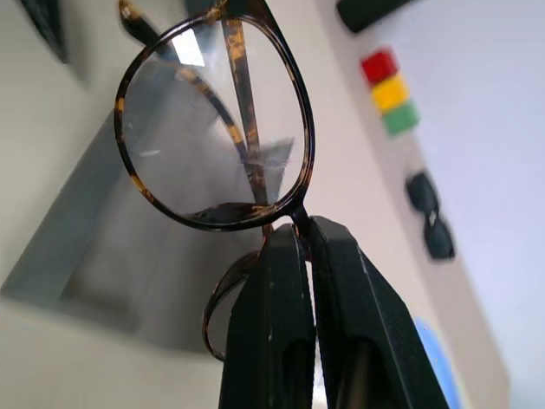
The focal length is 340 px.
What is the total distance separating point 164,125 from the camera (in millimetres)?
128

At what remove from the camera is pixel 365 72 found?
538mm

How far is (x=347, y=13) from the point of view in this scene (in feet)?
1.687

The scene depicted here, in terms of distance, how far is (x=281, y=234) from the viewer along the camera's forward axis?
0.083 metres

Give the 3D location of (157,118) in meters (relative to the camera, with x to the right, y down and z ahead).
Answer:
(-0.044, -0.033, 0.130)

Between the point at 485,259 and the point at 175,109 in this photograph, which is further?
the point at 485,259

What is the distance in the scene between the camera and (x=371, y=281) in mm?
68

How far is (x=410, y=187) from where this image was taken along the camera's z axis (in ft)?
1.716

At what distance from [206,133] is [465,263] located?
0.630 metres

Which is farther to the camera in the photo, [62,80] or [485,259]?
[485,259]

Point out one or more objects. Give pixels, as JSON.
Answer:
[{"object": "glasses", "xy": [216, 126]}]

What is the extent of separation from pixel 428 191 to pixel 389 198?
76mm

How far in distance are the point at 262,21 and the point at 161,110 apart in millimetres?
50

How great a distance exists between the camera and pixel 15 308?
13.7cm

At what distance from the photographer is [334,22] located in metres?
0.529

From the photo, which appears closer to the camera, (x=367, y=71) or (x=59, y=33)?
(x=59, y=33)

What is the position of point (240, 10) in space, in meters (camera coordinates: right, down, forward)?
(-0.010, -0.059, 0.102)

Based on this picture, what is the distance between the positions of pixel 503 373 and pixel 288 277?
0.771 meters
